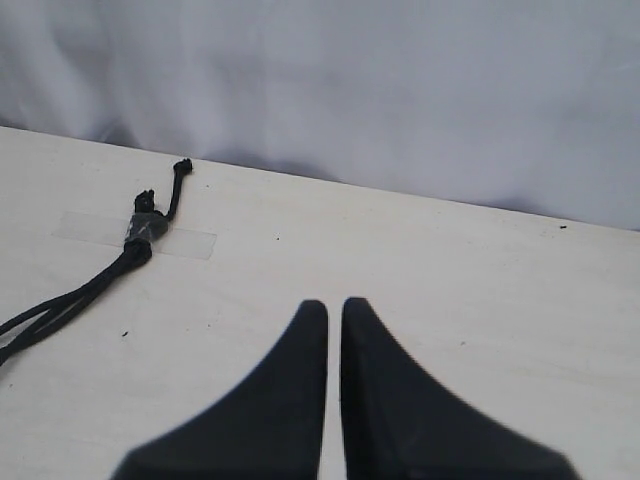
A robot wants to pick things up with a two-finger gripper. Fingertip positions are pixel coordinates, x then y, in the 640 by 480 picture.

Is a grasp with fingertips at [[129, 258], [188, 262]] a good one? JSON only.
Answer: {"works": false, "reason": "finger_hits_object"}

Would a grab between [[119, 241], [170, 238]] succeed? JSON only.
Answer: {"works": true}

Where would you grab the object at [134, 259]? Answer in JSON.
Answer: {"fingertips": [[115, 236], [172, 241]]}

